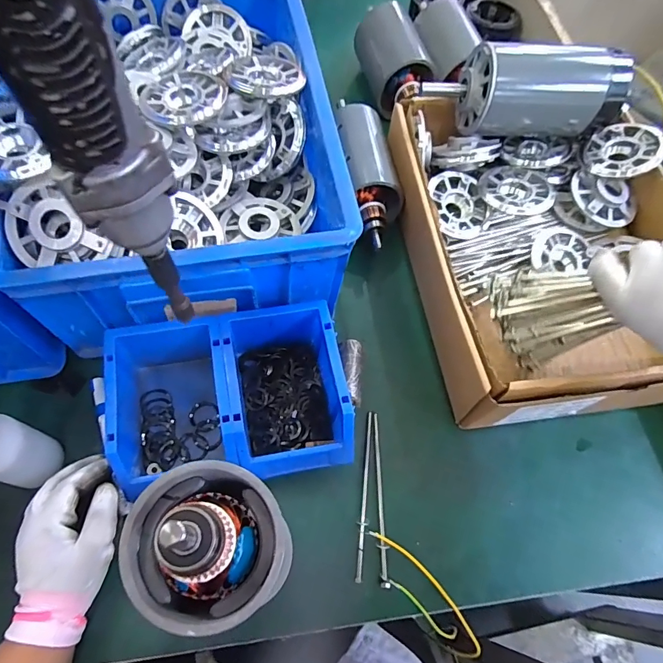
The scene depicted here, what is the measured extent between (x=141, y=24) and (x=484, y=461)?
0.631m

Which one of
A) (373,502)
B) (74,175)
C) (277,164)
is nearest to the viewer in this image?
(74,175)

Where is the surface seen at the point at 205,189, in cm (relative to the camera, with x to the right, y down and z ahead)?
(-12.1, -13.1, 41.8)

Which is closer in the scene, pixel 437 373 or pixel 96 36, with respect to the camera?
pixel 96 36

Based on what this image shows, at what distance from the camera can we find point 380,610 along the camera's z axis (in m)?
0.353

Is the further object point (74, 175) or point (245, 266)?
point (245, 266)

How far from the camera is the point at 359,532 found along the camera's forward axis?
37.9 cm

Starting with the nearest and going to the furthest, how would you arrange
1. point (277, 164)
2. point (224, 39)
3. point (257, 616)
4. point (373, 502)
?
point (257, 616) → point (373, 502) → point (277, 164) → point (224, 39)

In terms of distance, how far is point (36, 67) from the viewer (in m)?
0.133

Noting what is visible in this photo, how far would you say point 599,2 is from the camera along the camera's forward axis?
0.987 metres

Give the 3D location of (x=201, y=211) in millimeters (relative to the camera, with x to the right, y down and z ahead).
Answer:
(-121, -107, 403)

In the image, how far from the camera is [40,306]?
362 mm

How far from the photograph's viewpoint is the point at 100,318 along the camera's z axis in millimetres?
386

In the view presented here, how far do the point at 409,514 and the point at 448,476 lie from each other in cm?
5.8

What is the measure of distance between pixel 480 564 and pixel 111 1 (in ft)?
2.354

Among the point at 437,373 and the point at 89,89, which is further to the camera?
the point at 437,373

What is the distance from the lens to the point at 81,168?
0.163 m

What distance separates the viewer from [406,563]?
1.226ft

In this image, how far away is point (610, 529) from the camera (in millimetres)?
417

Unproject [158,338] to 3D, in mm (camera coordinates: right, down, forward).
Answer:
(-173, 9, 414)

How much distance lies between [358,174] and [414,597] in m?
0.444

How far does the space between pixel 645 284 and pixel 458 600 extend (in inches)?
11.80

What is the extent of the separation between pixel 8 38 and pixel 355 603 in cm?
41.0
